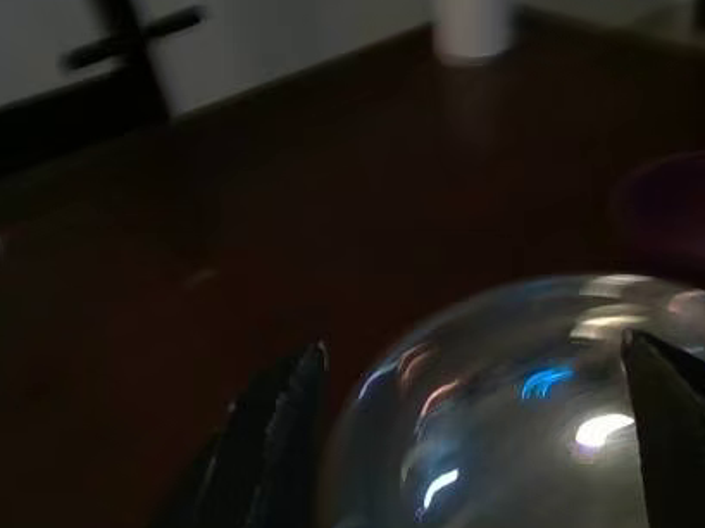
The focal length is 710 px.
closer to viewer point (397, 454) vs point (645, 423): Point (645, 423)
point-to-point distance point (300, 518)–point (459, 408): 18 cm
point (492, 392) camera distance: 26 cm
